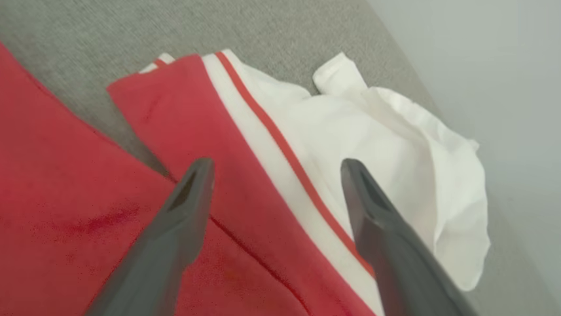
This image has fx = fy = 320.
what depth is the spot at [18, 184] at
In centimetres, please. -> About 10.4 centimeters
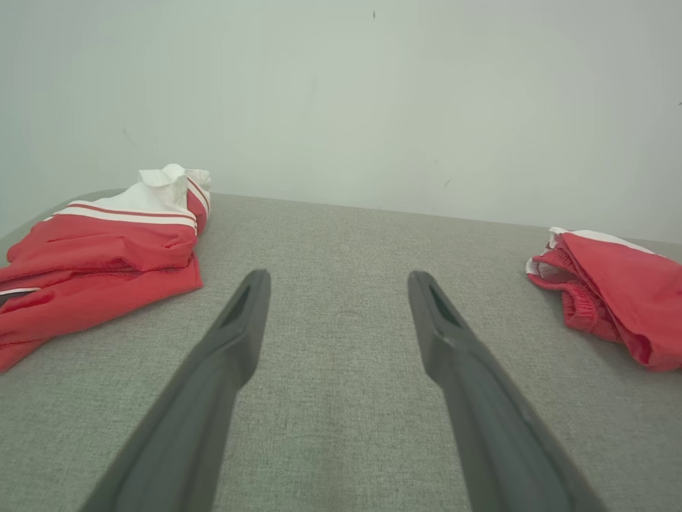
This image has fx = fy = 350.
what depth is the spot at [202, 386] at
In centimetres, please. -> About 6.6 centimeters
